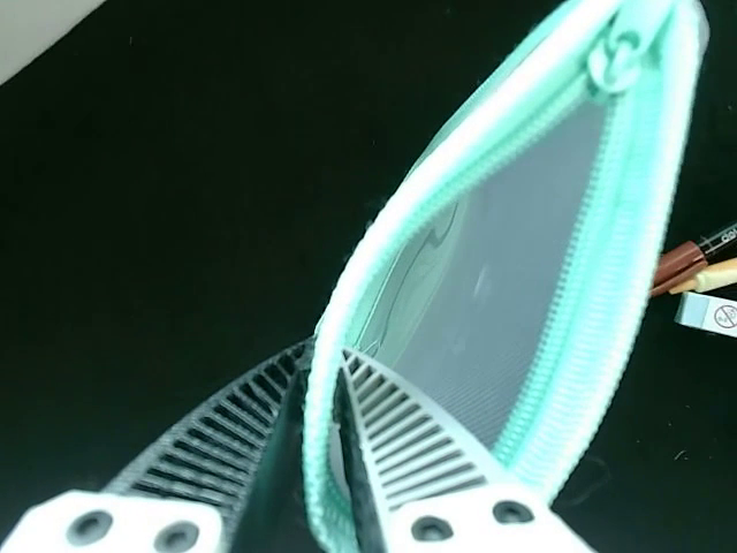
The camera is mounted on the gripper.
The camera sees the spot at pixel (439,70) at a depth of 311 mm.
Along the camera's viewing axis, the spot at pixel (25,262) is 443 mm out.
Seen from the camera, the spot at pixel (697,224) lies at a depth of 256 mm.
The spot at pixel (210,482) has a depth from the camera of 86 mm.
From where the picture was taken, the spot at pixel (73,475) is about 406 mm away.
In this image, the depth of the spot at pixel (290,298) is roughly 339 mm.
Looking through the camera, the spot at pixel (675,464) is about 253 mm away.
